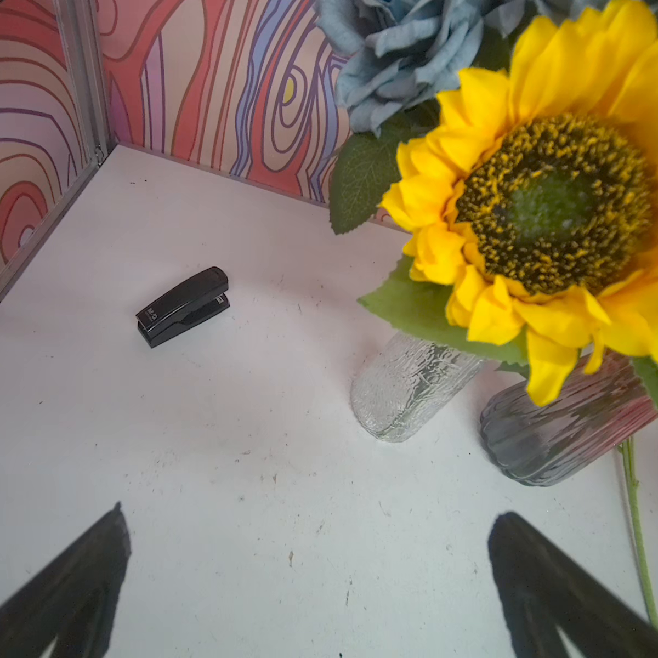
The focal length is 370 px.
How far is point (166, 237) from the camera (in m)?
0.480
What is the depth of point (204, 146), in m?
0.584
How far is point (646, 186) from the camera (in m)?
0.100
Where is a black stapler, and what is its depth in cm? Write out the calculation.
Location: (184, 305)
Edge pixels: (140, 331), (228, 281)
Apparent span = √((228 − 140)² + (331 − 281)²) = 101 px
True span ≈ 10.2 cm
Distance from the camera = focal length × true span ÷ apparent span = 370 × 10.2 ÷ 101 = 37.4 cm
